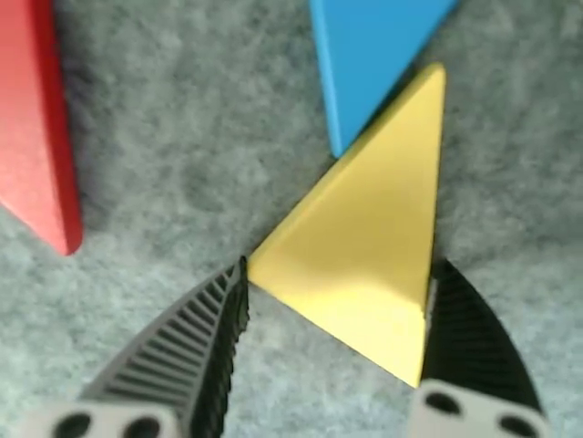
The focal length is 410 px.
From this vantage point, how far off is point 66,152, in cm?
About 9.4 centimeters.
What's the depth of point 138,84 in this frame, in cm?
Looks like 8.9 centimeters.
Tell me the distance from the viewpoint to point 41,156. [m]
Maybe 0.089 meters.
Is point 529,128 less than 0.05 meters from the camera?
No
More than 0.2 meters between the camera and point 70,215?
No
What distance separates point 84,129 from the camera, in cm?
9.3 centimeters from the camera.
